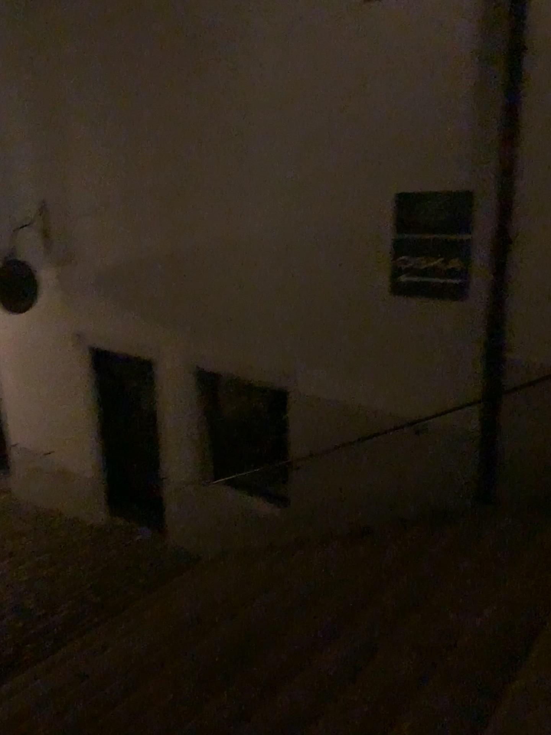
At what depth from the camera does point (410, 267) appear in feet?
13.9

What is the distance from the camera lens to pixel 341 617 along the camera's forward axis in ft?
10.8

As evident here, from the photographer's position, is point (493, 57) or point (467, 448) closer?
point (493, 57)

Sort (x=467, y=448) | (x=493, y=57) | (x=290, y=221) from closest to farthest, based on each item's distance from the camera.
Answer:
(x=493, y=57) → (x=467, y=448) → (x=290, y=221)

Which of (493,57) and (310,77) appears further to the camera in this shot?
(310,77)

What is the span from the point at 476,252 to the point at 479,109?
0.87 metres

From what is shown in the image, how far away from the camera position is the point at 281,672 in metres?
2.90

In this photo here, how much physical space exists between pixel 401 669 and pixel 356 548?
77.5 inches

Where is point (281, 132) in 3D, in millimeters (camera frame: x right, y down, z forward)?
(53, -1740, 4648)

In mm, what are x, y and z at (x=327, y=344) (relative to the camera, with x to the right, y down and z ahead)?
(425, -120, 4883)

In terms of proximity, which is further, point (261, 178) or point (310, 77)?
point (261, 178)

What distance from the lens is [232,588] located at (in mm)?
4676

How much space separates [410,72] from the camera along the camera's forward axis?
392cm

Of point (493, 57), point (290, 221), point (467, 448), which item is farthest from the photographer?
point (290, 221)

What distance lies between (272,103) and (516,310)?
2.40 meters

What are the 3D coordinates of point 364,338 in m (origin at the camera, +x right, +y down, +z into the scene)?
(0.69, -0.16, 4.63)

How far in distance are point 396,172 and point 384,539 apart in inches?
103

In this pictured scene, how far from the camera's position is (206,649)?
12.0ft

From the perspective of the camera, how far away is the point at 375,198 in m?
4.28

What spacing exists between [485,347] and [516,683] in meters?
2.35

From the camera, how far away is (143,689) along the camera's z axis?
11.5 feet

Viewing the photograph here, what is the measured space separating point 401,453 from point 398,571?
3.79 feet

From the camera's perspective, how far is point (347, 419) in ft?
16.2
